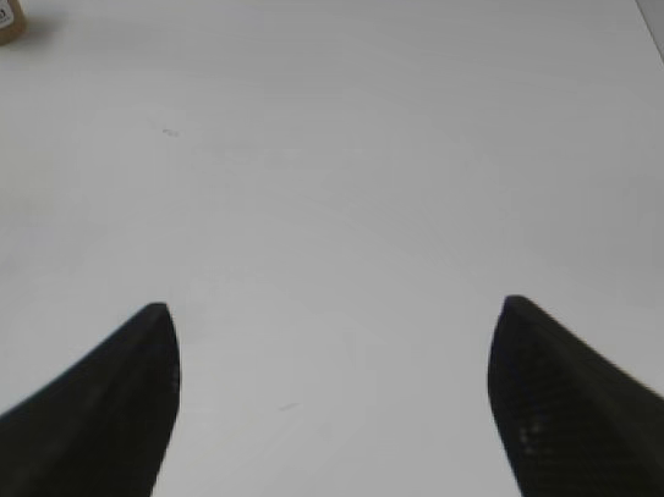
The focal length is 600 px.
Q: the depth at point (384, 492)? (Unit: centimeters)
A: The camera is 30.1 cm from point (384, 492).
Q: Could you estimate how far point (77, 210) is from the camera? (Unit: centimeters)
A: That's 39.2 cm.
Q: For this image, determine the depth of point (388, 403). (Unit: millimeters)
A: I'd estimate 327 mm.
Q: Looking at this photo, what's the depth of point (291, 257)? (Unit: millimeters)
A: I'd say 379 mm.
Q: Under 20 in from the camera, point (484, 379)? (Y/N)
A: Y
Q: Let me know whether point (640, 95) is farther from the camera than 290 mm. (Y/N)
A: Y
